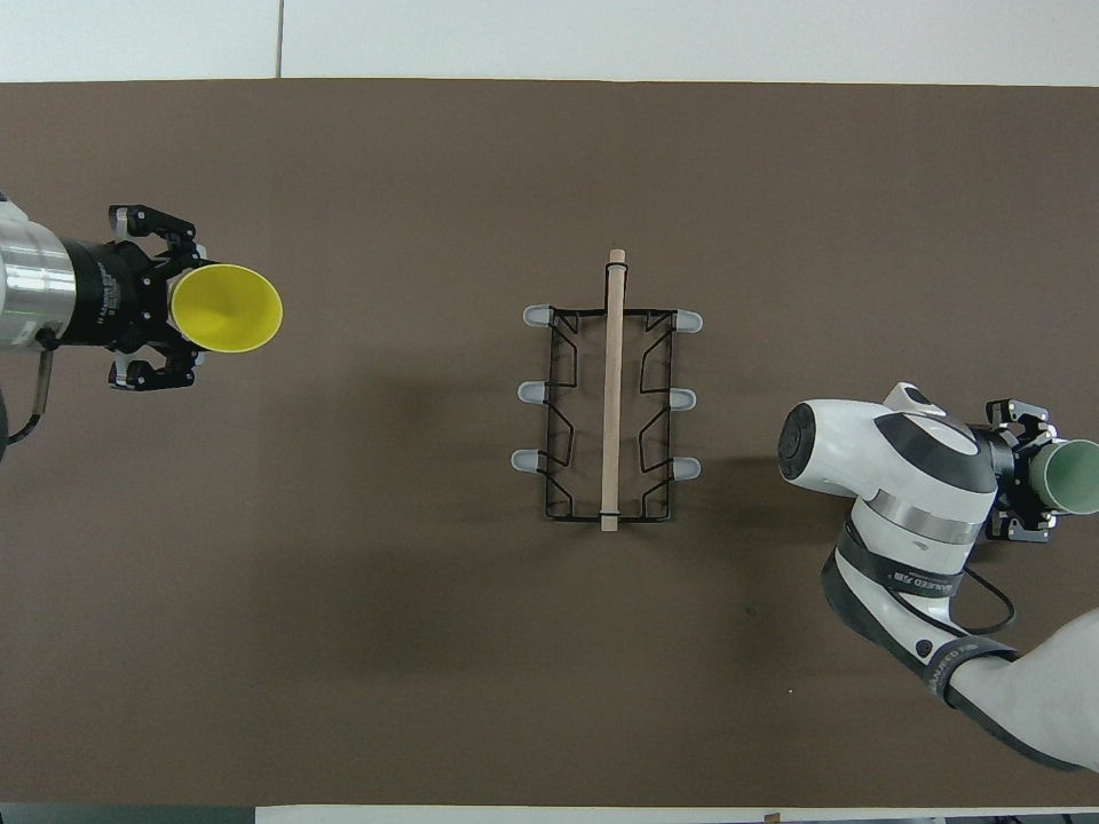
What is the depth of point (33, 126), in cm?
90.1
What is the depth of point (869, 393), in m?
0.861
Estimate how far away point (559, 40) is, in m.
0.912
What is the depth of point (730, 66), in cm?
90.7
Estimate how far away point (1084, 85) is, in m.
0.898
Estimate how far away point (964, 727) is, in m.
0.818
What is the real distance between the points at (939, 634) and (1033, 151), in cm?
59.9
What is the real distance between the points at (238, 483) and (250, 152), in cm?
37.3
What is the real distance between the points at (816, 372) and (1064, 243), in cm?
31.6
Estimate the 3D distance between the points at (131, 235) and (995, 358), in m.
0.837
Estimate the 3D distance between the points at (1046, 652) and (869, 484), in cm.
18.8
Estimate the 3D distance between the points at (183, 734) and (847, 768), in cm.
69.0
